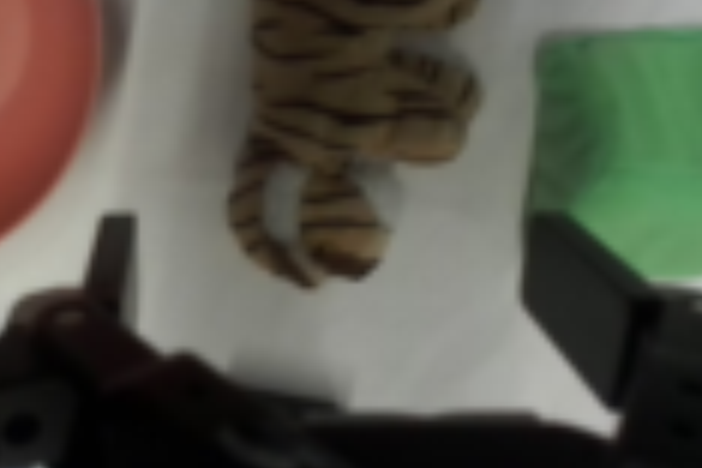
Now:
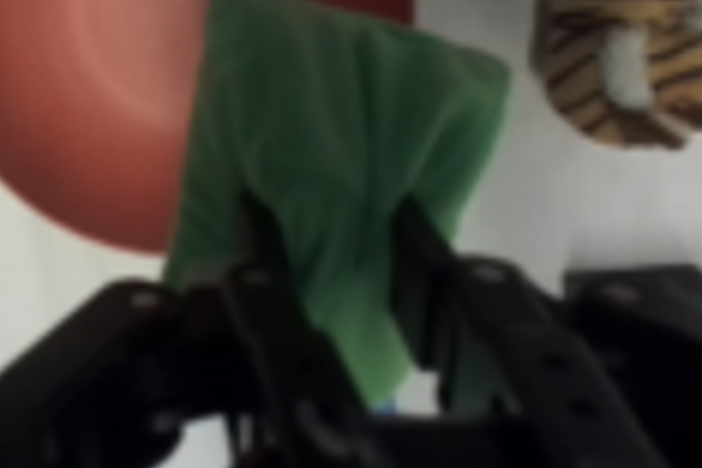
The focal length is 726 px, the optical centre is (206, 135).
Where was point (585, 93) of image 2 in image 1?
[248, 215]
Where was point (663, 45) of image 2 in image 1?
[320, 189]
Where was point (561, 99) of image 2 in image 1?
[234, 215]
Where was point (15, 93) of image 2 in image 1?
out of view
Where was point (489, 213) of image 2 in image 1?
[162, 306]
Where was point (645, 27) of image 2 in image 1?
[309, 168]
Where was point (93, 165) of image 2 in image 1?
out of view
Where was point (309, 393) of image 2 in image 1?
on the gripper
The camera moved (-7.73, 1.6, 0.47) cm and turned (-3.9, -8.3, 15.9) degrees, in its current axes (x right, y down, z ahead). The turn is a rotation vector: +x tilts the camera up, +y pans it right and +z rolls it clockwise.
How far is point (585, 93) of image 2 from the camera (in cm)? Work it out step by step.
In image 1: (248, 215)
Lens distortion: small
Without the rotation = (248, 215) rotated by (3.9, 8.3, -15.9) degrees = (367, 138)
Disparity in x = 367 − 585 = -218 px
Pixels from centre = 367 − 206 = 161 px
Depth = (focal length × move right − pixels from centre × move ahead) / disparity = (726 × (-7.73) − 161 × 0.47) / (-218) = (-5611.98 − 75.67) / (-218) = -5687.65 / (-218) = 26.1 cm
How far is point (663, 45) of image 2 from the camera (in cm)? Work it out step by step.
In image 1: (320, 189)
Lens distortion: small
Without the rotation = (320, 189) rotated by (3.9, 8.3, -15.9) degrees = (434, 92)
Disparity in x = 434 − 663 = -229 px
Pixels from centre = 434 − 206 = 228 px
Depth = (focal length × move right − pixels from centre × move ahead) / disparity = (726 × (-7.73) − 228 × 0.47) / (-229) = (-5611.98 − 107.16) / (-229) = -5719.14 / (-229) = 25.0 cm
